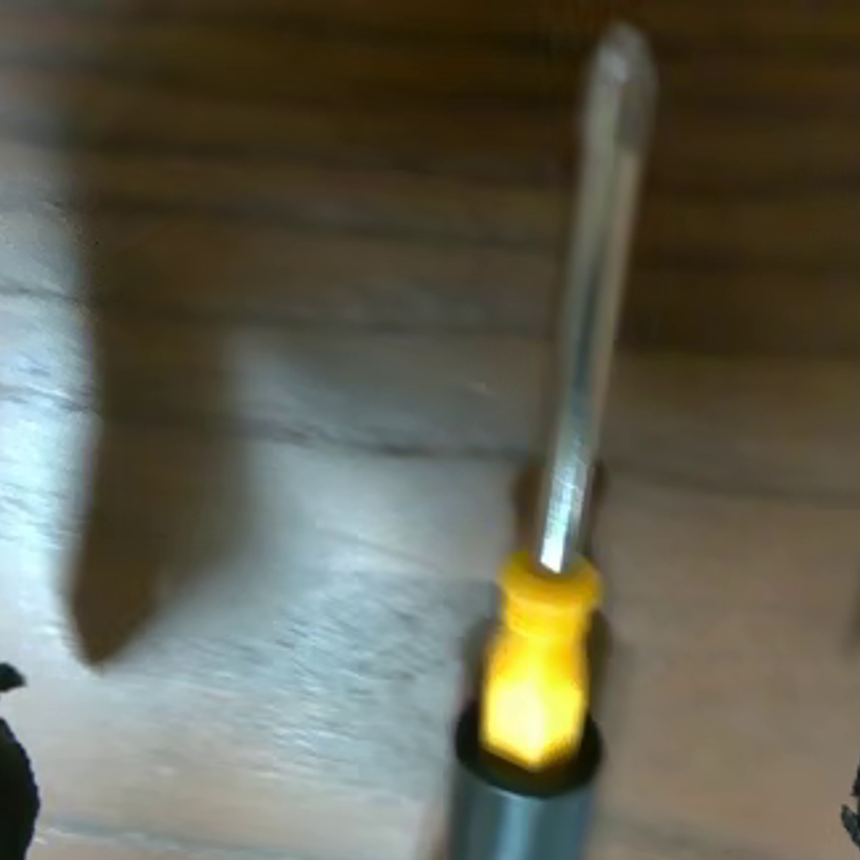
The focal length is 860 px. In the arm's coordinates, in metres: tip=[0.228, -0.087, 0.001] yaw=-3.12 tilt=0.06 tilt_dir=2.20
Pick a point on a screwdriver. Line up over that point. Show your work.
Screwdriver: pixel (529, 741)
Where the gripper would land: (431, 733)
Gap right in the picture ≈ 0.010 m
Gap up in the picture ≈ 0.005 m
Picture right, in the arm's axes = (cos(yaw), sin(yaw)) = (cos(-3.12), sin(-3.12)) = (-1.000, -0.022)
Picture up, in the arm's axes = (-sin(yaw), cos(yaw)) = (0.022, -1.000)
Move = gap right · picture right + gap up · picture up = 0.010 · (-1.000, -0.022) + 0.005 · (0.022, -1.000) = (-0.010, -0.005) m
Target = tip + move = (0.228, -0.087) + (-0.010, -0.005) = (0.218, -0.092) m
Length of the move = √((-0.010)² + (-0.005)²) = 0.011 m
Already lined up (within 0.02 m)? 0.011 < 0.02, so yes
